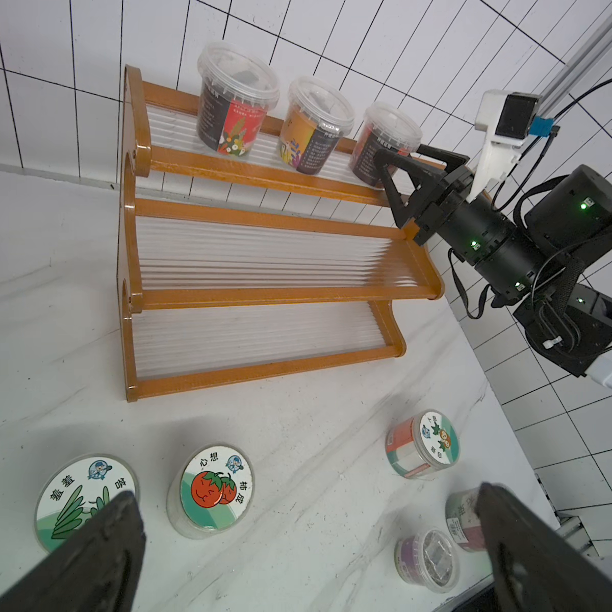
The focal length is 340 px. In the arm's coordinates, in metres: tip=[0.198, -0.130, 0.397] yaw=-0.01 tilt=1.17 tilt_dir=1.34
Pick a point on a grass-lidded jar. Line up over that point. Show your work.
Grass-lidded jar: at (84, 503)
Where the gripper would land: (142, 563)
Error right in the picture ≈ -0.066 m
Error up in the picture ≈ 0.037 m
Picture right, in the arm's axes = (cos(yaw), sin(yaw)) = (cos(-0.01), sin(-0.01)) = (1.000, -0.010)
Picture up, in the arm's axes = (-sin(yaw), cos(yaw)) = (0.010, 1.000)
Move = error right × picture right + error up × picture up = -0.066 × (1.000, -0.010) + 0.037 × (0.010, 1.000) = (-0.066, 0.038) m
Goal = tip + move = (0.198, -0.130) + (-0.066, 0.038) = (0.132, -0.092) m
Distance to move = √((-0.066)² + 0.038²) = 0.076 m
Already lined up (within 0.02 m)? 0.076 ≥ 0.02, so no
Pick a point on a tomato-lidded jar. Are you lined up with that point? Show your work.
Tomato-lidded jar: at (214, 489)
Where the gripper would land: (142, 563)
Error right in the picture ≈ 0.046 m
Error up in the picture ≈ 0.055 m
Picture right, in the arm's axes = (cos(yaw), sin(yaw)) = (cos(-0.01), sin(-0.01)) = (1.000, -0.010)
Picture up, in the arm's axes = (-sin(yaw), cos(yaw)) = (0.010, 1.000)
Move = error right × picture right + error up × picture up = 0.046 × (1.000, -0.010) + 0.055 × (0.010, 1.000) = (0.047, 0.055) m
Goal = tip + move = (0.198, -0.130) + (0.047, 0.055) = (0.245, -0.075) m
Distance to move = √(0.047² + 0.055²) = 0.072 m
Lined up (within 0.02 m)? 0.072 ≥ 0.02, so no
